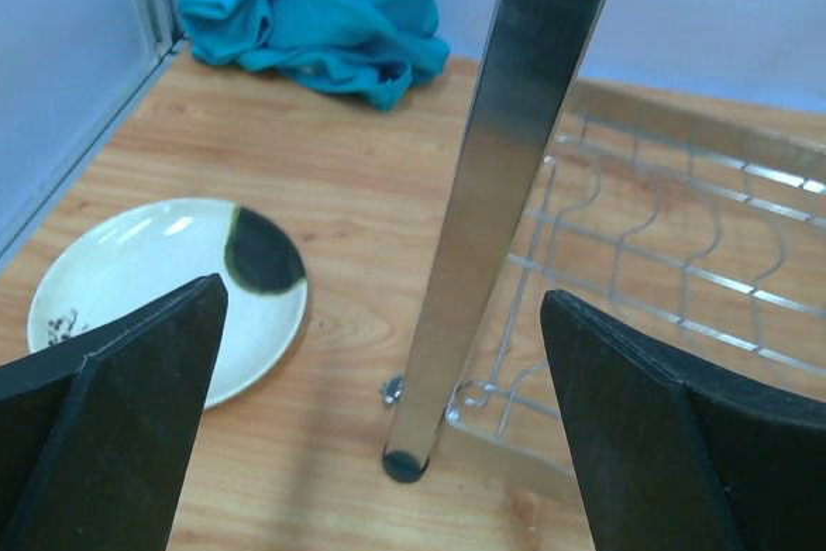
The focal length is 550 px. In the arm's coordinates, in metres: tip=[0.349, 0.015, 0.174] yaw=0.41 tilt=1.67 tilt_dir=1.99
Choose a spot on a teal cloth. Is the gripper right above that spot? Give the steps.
Teal cloth: at (341, 19)
Going straight down, the gripper lands at: (358, 505)
Gap right in the picture ≈ -0.036 m
Gap up in the picture ≈ 0.332 m
Picture right, in the arm's axes = (cos(yaw), sin(yaw)) = (cos(0.41), sin(0.41)) = (0.917, 0.399)
Picture up, in the arm's axes = (-sin(yaw), cos(yaw)) = (-0.399, 0.917)
Move = gap right × picture right + gap up × picture up = -0.036 × (0.917, 0.399) + 0.332 × (-0.399, 0.917) = (-0.165, 0.290) m
New position = tip + move = (0.349, 0.015) + (-0.165, 0.290) = (0.184, 0.305) m
Distance to move = √((-0.165)² + 0.290²) = 0.334 m
Lined up (within 0.02 m)? 0.334 ≥ 0.02, so no
